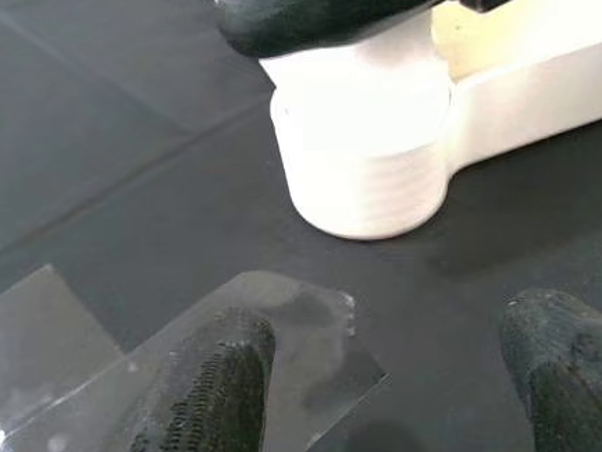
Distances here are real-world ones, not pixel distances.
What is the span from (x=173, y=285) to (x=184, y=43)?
168 millimetres

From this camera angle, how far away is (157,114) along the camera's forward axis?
26.1cm

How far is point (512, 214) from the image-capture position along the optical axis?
0.20 meters

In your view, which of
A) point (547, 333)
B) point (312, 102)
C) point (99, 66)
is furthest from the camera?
point (99, 66)

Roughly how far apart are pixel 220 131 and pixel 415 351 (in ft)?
0.44

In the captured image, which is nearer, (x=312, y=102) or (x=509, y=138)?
(x=312, y=102)

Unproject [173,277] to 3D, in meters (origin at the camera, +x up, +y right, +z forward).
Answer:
(-0.017, -0.042, 0.189)

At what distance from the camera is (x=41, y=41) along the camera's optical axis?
1.057ft

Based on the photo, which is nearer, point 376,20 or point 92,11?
point 376,20

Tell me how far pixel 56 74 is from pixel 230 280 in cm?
17.2

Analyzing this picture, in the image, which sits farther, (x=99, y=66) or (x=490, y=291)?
(x=99, y=66)

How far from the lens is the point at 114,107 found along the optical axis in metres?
0.27

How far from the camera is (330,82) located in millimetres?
163

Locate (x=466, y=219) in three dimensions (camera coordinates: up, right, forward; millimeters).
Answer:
(2, 60, 202)

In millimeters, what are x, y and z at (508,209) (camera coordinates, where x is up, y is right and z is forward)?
(6, 76, 203)

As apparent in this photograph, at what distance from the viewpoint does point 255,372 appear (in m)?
0.09

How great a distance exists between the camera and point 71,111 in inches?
10.55

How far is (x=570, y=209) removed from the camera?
20.0cm

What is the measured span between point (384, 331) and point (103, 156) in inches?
5.56

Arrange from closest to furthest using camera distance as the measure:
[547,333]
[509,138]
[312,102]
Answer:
[547,333]
[312,102]
[509,138]

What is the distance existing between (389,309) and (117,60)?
8.05 inches

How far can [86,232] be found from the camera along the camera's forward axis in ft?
0.68

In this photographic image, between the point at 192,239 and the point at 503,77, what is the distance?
121mm
